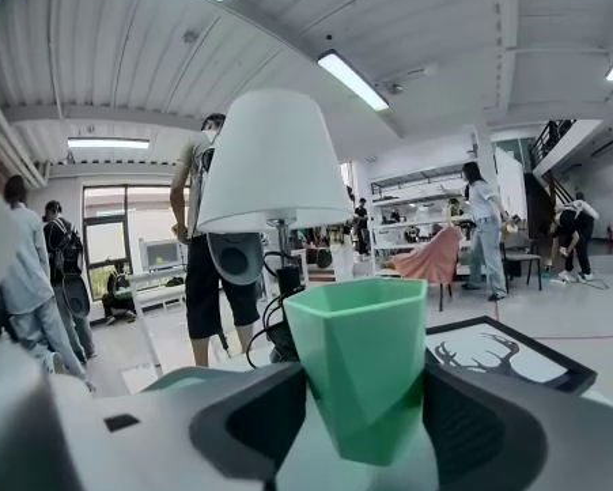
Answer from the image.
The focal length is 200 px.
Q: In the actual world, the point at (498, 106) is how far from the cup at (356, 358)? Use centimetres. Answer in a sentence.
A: The distance of the point at (498, 106) from the cup at (356, 358) is about 435.6 centimeters.
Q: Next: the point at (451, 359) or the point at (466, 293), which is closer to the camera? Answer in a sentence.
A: In the comparison between the point at (451, 359) and the point at (466, 293), the closer to the camera is the point at (451, 359).
